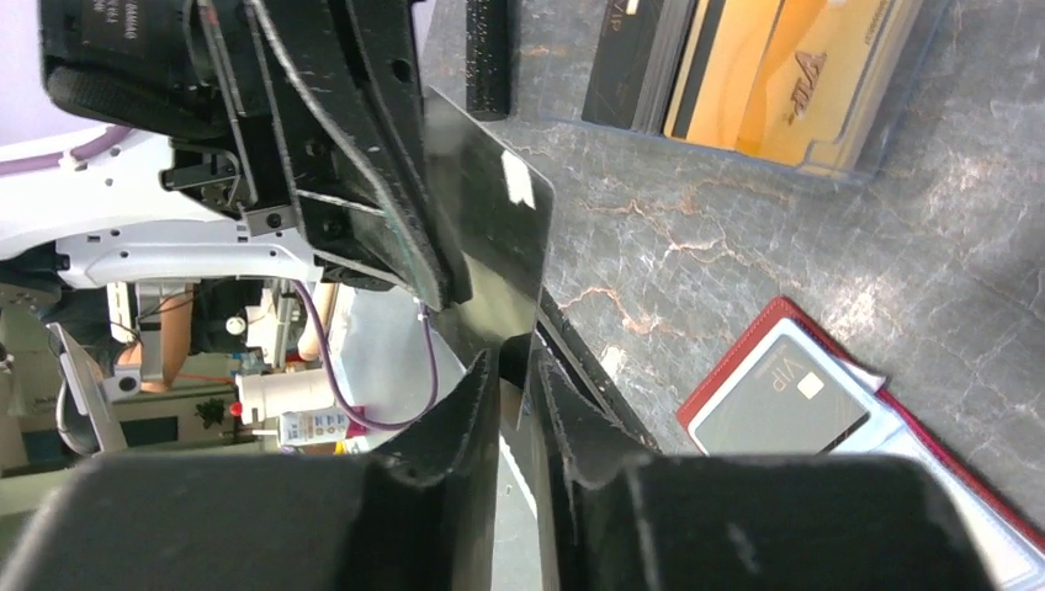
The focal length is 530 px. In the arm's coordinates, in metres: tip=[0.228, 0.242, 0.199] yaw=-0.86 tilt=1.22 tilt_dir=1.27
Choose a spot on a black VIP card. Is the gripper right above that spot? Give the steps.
Black VIP card: at (789, 411)
Spot straight below the gripper: (844, 339)
Error right in the image ≈ -0.024 m
Error up in the image ≈ -0.037 m
Image right, in the arm's axes = (cos(yaw), sin(yaw)) = (cos(-0.86), sin(-0.86)) = (0.652, -0.758)
Image up, in the arm's axes = (-sin(yaw), cos(yaw)) = (0.758, 0.652)
Move = error right × image right + error up × image up = -0.024 × (0.652, -0.758) + (-0.037) × (0.758, 0.652) = (-0.044, -0.006) m
Target = tip + move = (0.228, 0.242) + (-0.044, -0.006) = (0.184, 0.236) m
Distance to move = √((-0.044)² + (-0.006)²) = 0.044 m
Lined up (within 0.02 m)? 0.044 ≥ 0.02, so no
